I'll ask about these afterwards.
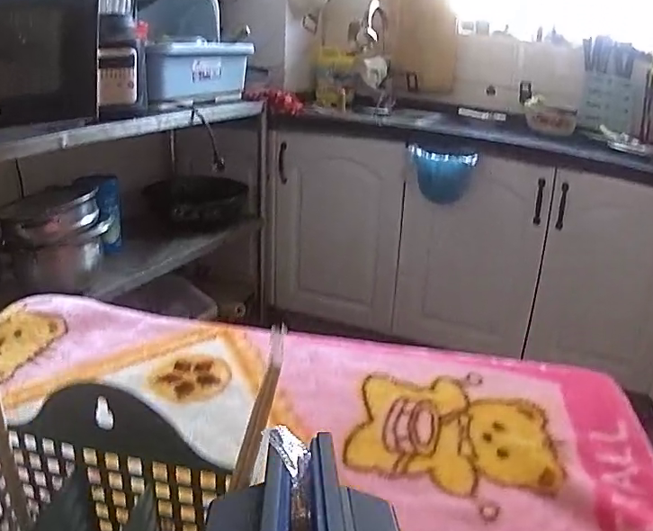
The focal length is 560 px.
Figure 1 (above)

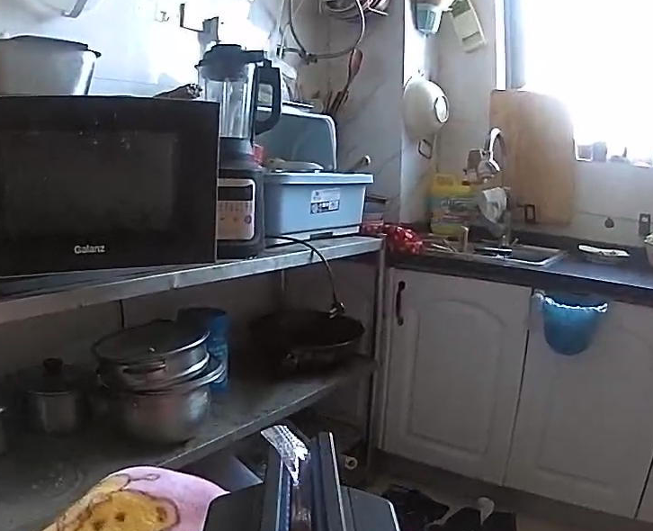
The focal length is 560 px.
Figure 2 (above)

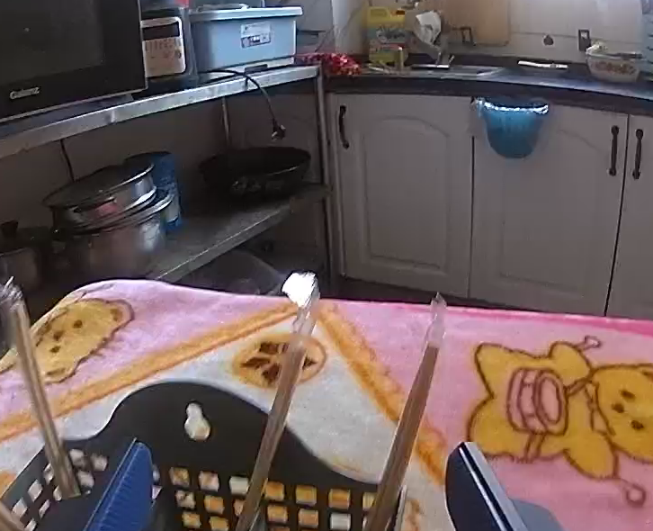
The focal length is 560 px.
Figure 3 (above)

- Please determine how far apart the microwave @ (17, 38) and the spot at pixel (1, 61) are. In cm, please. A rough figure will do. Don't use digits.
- Four centimetres
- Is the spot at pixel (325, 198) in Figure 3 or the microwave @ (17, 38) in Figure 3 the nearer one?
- The microwave @ (17, 38) in Figure 3
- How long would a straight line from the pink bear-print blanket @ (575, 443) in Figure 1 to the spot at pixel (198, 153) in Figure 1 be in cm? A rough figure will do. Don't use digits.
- One hundred fifty-five centimetres
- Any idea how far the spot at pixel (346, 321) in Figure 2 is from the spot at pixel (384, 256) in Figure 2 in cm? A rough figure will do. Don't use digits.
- Twenty-three centimetres
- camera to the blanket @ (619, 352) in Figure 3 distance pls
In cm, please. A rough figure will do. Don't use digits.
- Forty-nine centimetres
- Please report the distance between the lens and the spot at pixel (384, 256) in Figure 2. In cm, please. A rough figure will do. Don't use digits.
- One hundred fifty-four centimetres
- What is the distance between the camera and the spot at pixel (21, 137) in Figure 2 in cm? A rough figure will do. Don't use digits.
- Sixty-six centimetres
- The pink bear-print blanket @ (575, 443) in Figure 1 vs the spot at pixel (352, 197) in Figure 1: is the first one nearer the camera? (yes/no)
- Yes
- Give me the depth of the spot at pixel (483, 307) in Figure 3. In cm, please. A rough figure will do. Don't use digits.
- One hundred fifty-nine centimetres
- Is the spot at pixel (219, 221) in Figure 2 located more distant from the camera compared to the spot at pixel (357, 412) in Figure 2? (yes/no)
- No
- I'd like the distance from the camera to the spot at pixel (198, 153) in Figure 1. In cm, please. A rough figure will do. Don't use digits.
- One hundred seventy-eight centimetres
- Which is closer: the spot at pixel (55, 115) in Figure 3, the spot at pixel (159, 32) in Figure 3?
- The spot at pixel (55, 115) in Figure 3
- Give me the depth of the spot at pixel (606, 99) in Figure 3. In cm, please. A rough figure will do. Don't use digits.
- One hundred nineteen centimetres
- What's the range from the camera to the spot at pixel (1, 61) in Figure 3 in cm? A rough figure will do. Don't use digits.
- Sixty-seven centimetres
